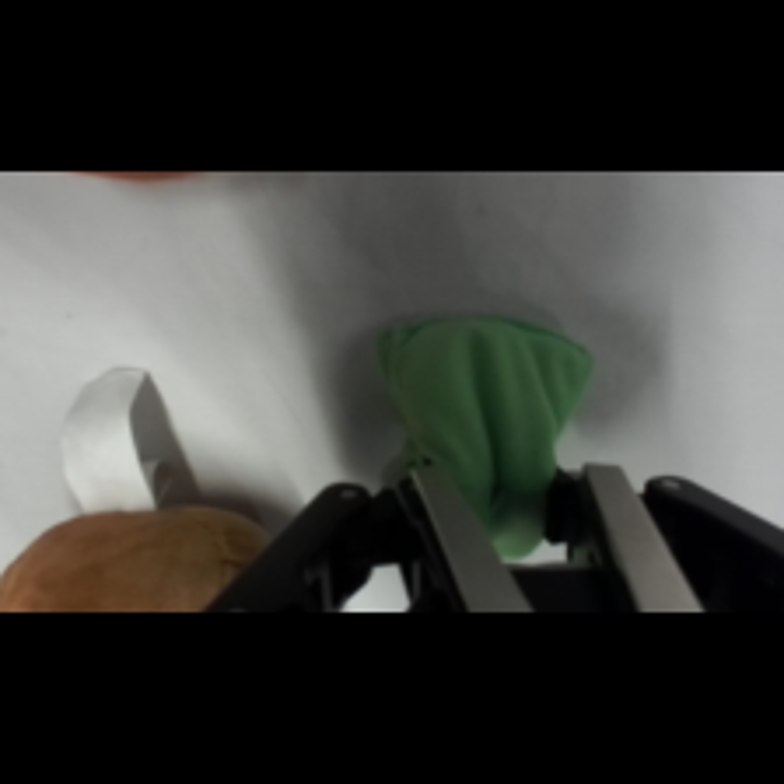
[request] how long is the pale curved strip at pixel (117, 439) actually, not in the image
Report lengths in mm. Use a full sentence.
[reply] The real-world length of the pale curved strip at pixel (117, 439) comes to approximately 49 millimetres.
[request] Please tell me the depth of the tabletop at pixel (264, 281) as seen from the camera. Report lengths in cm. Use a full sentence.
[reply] Along the camera's viewing axis, the tabletop at pixel (264, 281) is 14.6 centimetres out.
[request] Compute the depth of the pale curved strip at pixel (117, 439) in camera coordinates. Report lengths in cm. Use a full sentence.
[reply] Along the camera's viewing axis, the pale curved strip at pixel (117, 439) is 14.1 centimetres out.
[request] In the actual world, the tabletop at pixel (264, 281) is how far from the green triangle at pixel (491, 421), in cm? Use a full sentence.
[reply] Measured point to point, the tabletop at pixel (264, 281) and the green triangle at pixel (491, 421) are 9.0 centimetres apart.
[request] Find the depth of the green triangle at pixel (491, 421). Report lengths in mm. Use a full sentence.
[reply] The z-distance from the camera to the green triangle at pixel (491, 421) is 128 millimetres.
